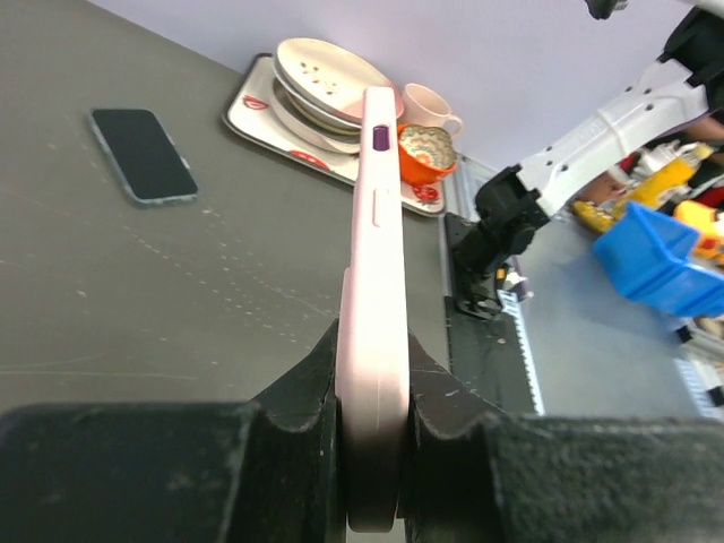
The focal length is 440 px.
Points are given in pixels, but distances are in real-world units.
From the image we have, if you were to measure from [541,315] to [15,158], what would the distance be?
2.182 ft

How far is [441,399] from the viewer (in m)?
0.081

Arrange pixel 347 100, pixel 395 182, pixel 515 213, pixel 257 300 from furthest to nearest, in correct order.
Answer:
1. pixel 347 100
2. pixel 515 213
3. pixel 257 300
4. pixel 395 182

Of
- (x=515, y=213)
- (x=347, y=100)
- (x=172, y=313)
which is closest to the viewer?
(x=172, y=313)

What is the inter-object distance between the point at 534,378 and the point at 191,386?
0.408 meters

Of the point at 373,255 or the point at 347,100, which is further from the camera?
the point at 347,100

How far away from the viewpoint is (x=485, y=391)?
505 millimetres

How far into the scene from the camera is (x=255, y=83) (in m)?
0.680

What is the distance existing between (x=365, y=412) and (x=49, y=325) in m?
0.366

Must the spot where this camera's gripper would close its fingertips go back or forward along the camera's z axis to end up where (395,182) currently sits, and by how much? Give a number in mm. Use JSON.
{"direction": "back", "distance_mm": 31}

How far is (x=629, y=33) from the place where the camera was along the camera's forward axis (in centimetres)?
71.8

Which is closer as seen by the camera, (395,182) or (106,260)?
(395,182)

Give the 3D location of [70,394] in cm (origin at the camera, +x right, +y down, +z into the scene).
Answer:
(-21.8, 9.0, 32.1)

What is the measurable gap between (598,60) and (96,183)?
787 mm

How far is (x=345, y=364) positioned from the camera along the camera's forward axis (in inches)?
3.12

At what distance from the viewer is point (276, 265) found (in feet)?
1.600

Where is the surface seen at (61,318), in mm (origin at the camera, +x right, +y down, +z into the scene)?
(-245, 37, 350)

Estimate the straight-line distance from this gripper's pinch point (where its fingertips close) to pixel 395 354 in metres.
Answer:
0.070

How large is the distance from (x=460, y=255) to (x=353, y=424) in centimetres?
56.4

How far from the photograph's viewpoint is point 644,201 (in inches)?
39.15

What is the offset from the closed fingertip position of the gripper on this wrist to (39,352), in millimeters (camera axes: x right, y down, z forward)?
(-248, 41, 179)

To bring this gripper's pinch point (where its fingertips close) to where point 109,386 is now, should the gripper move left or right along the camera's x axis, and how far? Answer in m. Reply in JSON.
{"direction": "left", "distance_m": 0.199}

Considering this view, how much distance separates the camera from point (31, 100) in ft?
1.561

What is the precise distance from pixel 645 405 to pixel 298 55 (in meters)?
0.727

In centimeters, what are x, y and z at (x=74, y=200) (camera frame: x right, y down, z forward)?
(-28.3, -6.9, 42.2)

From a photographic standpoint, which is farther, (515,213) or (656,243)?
(656,243)

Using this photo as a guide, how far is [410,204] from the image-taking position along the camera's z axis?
2.185 ft
